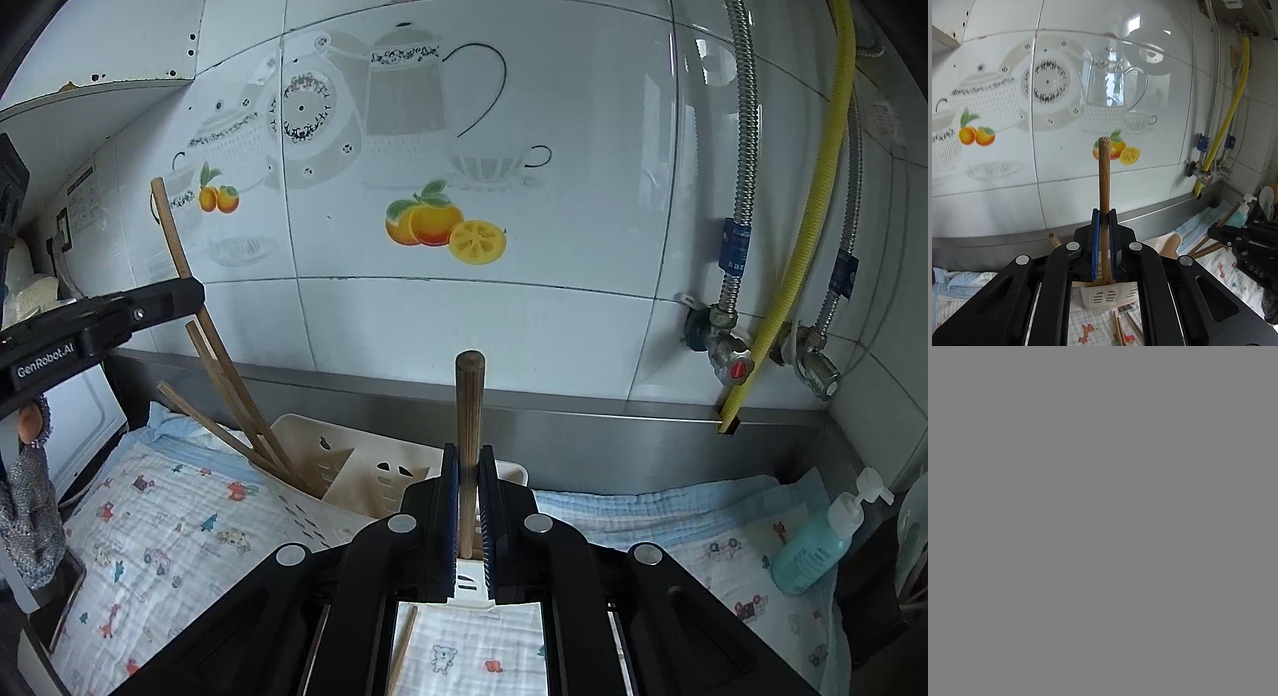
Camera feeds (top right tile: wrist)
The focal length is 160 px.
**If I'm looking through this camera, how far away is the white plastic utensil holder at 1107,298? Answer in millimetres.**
221 millimetres, roughly.

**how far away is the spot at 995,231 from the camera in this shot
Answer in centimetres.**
Close to 26.3 centimetres.

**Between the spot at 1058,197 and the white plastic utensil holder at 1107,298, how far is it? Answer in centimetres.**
About 20.5 centimetres, straight-line.

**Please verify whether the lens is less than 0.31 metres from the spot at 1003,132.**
yes

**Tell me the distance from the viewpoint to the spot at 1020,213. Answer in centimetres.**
27.2 centimetres, roughly.

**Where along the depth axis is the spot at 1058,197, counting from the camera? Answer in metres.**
About 0.292 metres.

